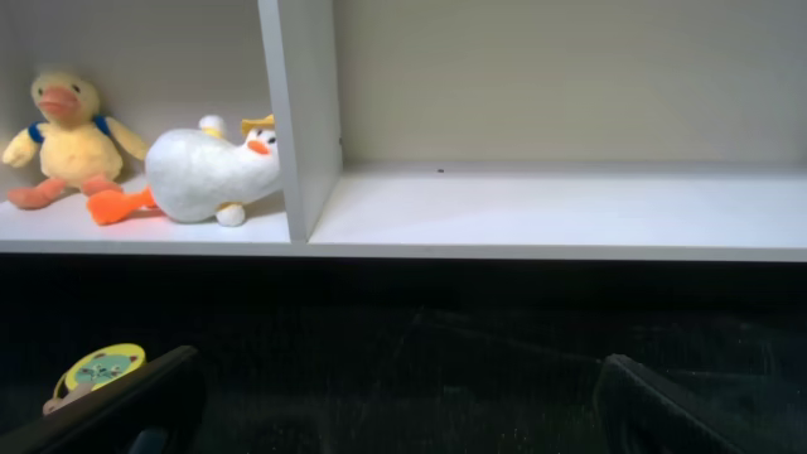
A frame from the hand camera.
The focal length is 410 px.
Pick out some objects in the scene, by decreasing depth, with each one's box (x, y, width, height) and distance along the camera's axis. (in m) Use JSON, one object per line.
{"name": "yellow plush duck", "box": [3, 73, 145, 136], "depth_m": 0.390}
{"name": "white plush duck", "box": [88, 116, 193, 111], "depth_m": 0.327}
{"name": "yellow toy drum", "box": [64, 343, 81, 48], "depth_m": 0.303}

